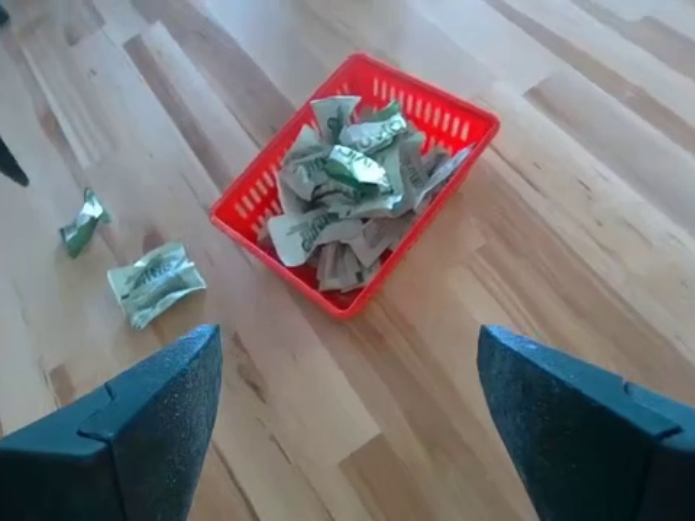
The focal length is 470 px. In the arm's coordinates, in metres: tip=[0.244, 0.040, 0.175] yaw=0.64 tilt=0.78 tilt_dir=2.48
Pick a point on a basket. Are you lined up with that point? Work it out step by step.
Basket: at (346, 183)
Going straight down, the gripper lands at: (414, 411)
Offset right in the picture ≈ -0.025 m
Offset up in the picture ≈ 0.126 m
Picture right, in the arm's axes = (cos(yaw), sin(yaw)) = (cos(0.64), sin(0.64)) = (0.802, 0.597)
Picture up, in the arm's axes = (-sin(yaw), cos(yaw)) = (-0.597, 0.802)
Move = offset right × picture right + offset up × picture up = -0.025 × (0.802, 0.597) + 0.126 × (-0.597, 0.802) = (-0.095, 0.086) m
New position = tip + move = (0.244, 0.040) + (-0.095, 0.086) = (0.149, 0.126) m
Length of the move = √((-0.095)² + 0.086²) = 0.128 m
Lined up (within 0.02 m)? 0.128 ≥ 0.02, so no
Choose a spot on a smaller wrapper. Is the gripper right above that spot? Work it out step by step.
Smaller wrapper: at (83, 222)
Going straight down, the gripper lands at: (414, 411)
Offset right in the picture ≈ -0.244 m
Offset up in the picture ≈ 0.146 m
Picture right, in the arm's axes = (cos(yaw), sin(yaw)) = (cos(0.64), sin(0.64)) = (0.802, 0.597)
Picture up, in the arm's axes = (-sin(yaw), cos(yaw)) = (-0.597, 0.802)
Move = offset right × picture right + offset up × picture up = -0.244 × (0.802, 0.597) + 0.146 × (-0.597, 0.802) = (-0.283, -0.029) m
New position = tip + move = (0.244, 0.040) + (-0.283, -0.029) = (-0.039, 0.011) m
Length of the move = √((-0.283)² + (-0.029)²) = 0.284 m
Lined up (within 0.02 m)? 0.284 ≥ 0.02, so no
